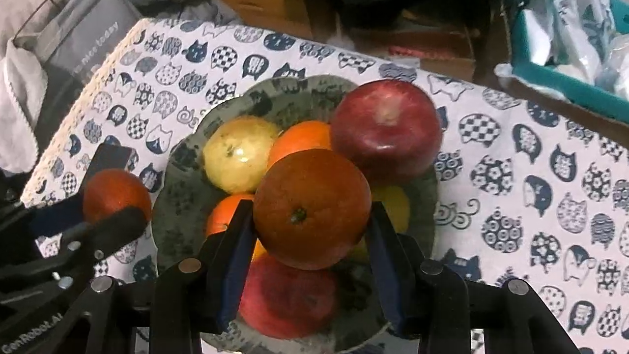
The real-world width of the orange at (313, 200) is close to 4cm.
Measured in 3D, the distance from the orange at (313, 200) to the bowl at (286, 103) is 23cm.
Looking at the bowl and the red apple at (384, 125), the camera sits closer to the red apple.
